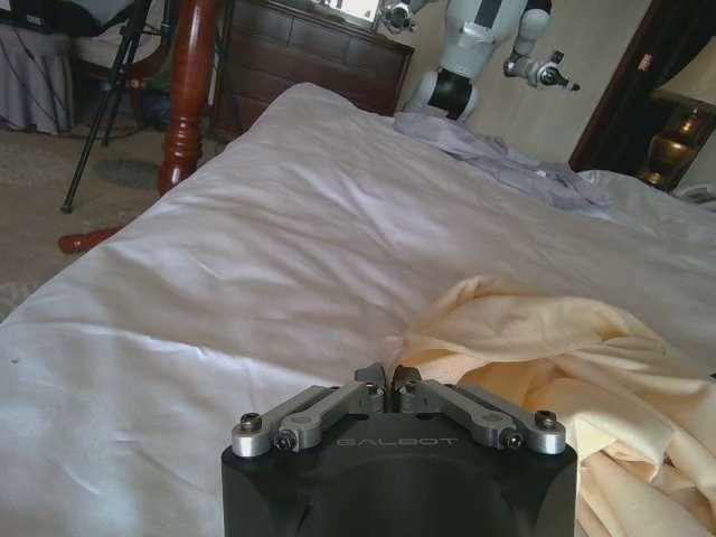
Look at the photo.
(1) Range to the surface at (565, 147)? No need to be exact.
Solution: approx. 3.5 m
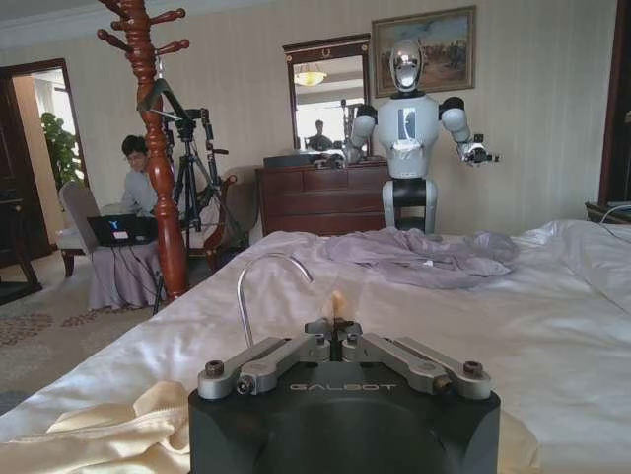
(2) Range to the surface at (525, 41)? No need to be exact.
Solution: approx. 3.0 m
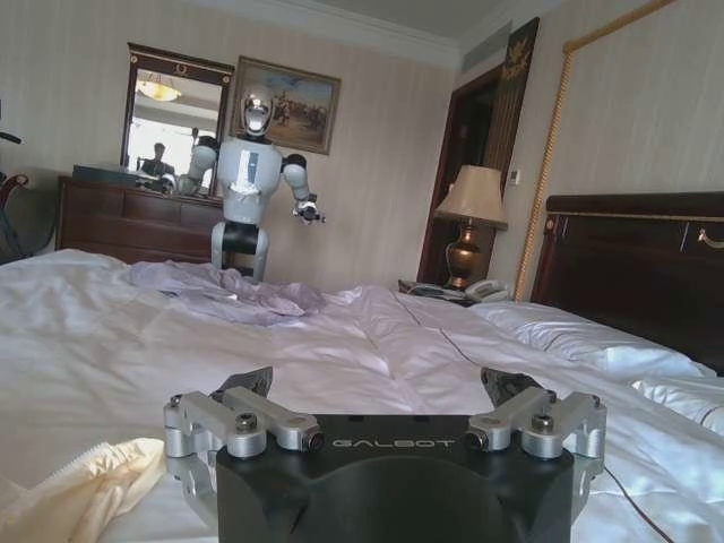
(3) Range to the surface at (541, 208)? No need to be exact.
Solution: approx. 2.3 m
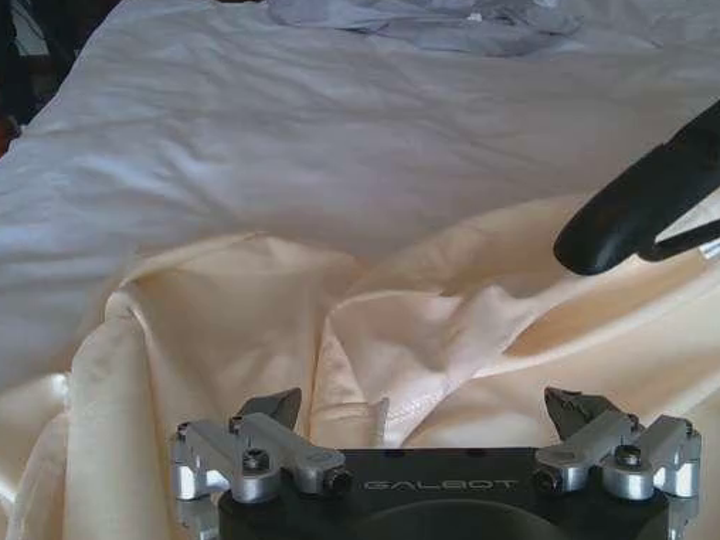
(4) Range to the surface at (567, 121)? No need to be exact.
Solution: approx. 0.7 m
